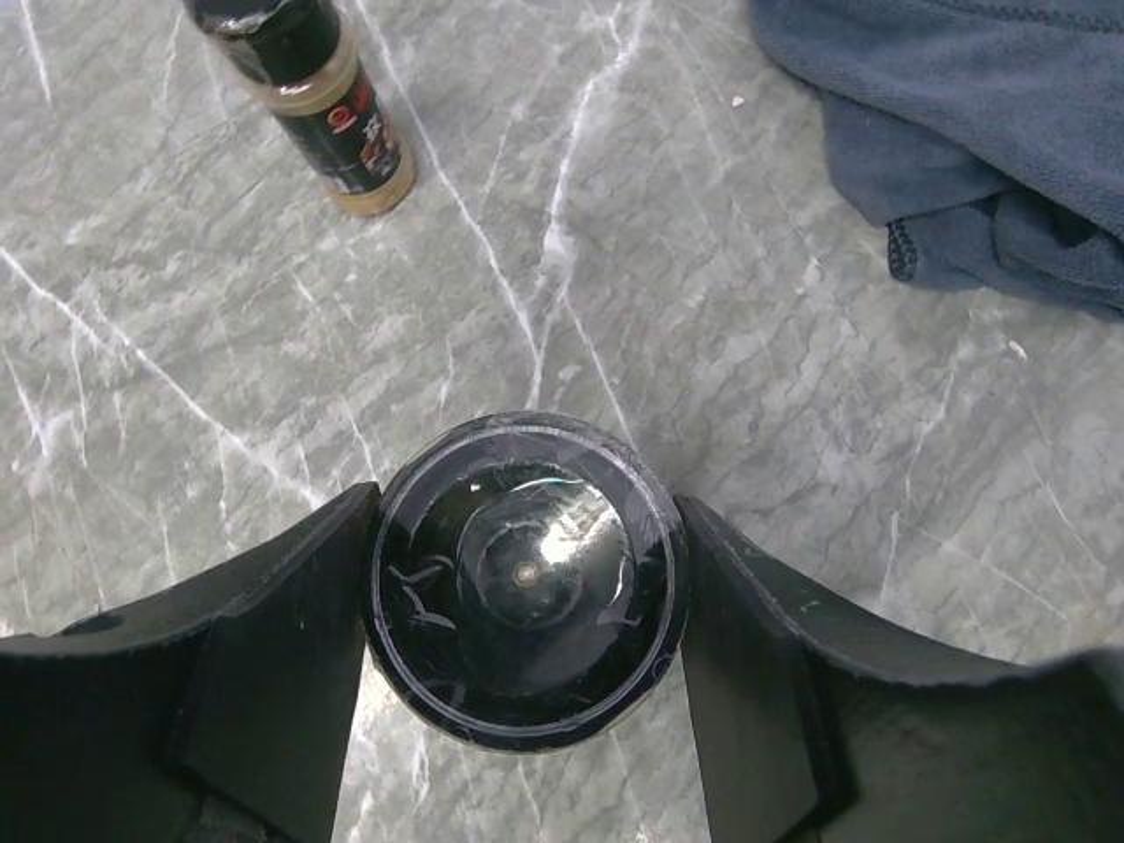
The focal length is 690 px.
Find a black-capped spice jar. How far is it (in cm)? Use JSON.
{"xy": [294, 51], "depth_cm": 20.5}
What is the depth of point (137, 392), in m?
0.279
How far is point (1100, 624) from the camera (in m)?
0.243
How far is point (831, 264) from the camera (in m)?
0.277
